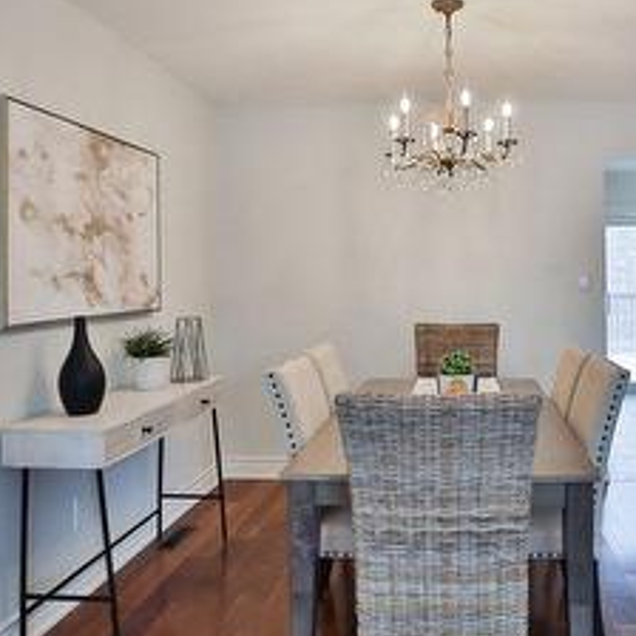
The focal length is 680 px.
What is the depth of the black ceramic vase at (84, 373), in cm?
246.8
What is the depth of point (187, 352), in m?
3.447
